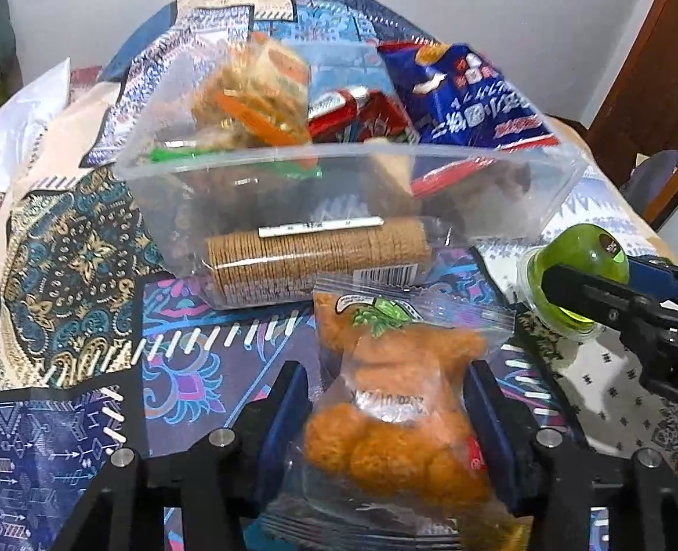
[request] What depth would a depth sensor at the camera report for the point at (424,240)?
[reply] It's roughly 17.5 cm from the lens.
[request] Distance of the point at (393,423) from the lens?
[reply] The depth is 8.8 cm.
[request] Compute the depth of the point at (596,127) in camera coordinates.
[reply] Roughly 160.1 cm from the viewpoint.
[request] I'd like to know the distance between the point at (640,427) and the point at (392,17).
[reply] Around 71.1 cm, point to point.
